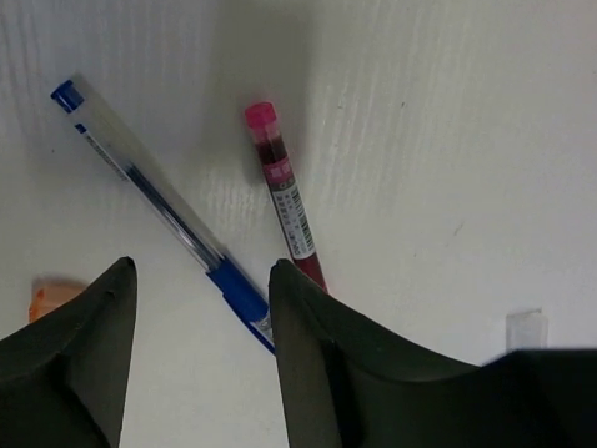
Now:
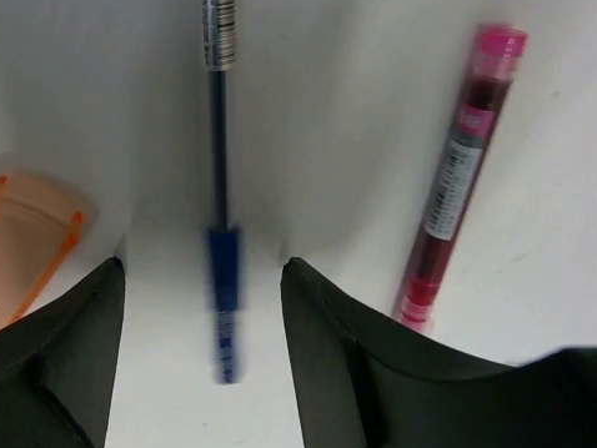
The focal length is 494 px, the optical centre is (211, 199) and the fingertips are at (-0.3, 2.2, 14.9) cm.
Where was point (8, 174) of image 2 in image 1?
[44, 288]
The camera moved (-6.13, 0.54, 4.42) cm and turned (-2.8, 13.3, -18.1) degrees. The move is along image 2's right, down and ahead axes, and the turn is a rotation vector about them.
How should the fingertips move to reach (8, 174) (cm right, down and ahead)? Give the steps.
Same point in image 1: (44, 288)
Lens distortion: small
Corrected for the turn = (44, 288) rotated by (2.8, -13.3, 18.1) degrees = (-113, 191)
Disparity in x = -113 - 8 = -121 px
Pixels from centre = -113 - 211 = -324 px
Depth = (focal length · move right - pixels from centre · move ahead) / disparity = (494 · (-6.13) - (-324) · 4.42) / (-121) = (-3028.22 - (-1432.08)) / (-121) = -1596.14 / (-121) = 13.2 cm
Right of the camera = (x - centre x) · depth / focal length = (8 - 211) · 13.2 / 494 = -5.4 cm
Down from the camera = (y - centre y) · depth / focal length = (174 - 199) · 13.2 / 494 = -0.7 cm
Offset = (right, down, depth) - fingertips = (-5.4, -0.7, 13.2) - (-0.3, 2.2, 14.9) = (-5.1, -2.9, -1.7) cm
Between the fingers? no
